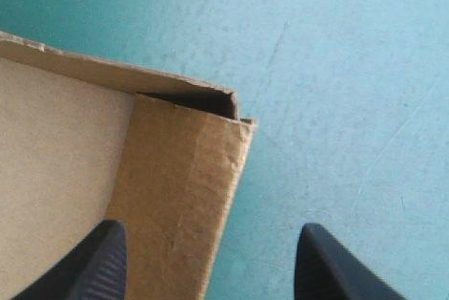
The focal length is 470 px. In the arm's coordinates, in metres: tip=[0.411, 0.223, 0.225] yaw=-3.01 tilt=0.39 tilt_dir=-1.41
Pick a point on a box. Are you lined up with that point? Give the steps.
Box: at (33, 141)
Going straight down, the gripper lands at: (210, 195)
Gap right in the picture ≈ -0.095 m
Gap up in the picture ≈ 0.029 m
Picture right, in the arm's axes = (cos(yaw), sin(yaw)) = (cos(-3.01), sin(-3.01)) = (-0.991, -0.131)
Picture up, in the arm's axes = (-sin(yaw), cos(yaw)) = (0.131, -0.991)
Move = gap right · picture right + gap up · picture up = -0.095 · (-0.991, -0.131) + 0.029 · (0.131, -0.991) = (0.098, -0.016) m
Target = tip + move = (0.411, 0.223) + (0.098, -0.016) = (0.509, 0.207) m
Length of the move = √(0.098² + (-0.016)²) = 0.099 m
Lined up (within 0.02 m)? 0.099 ≥ 0.02, so no
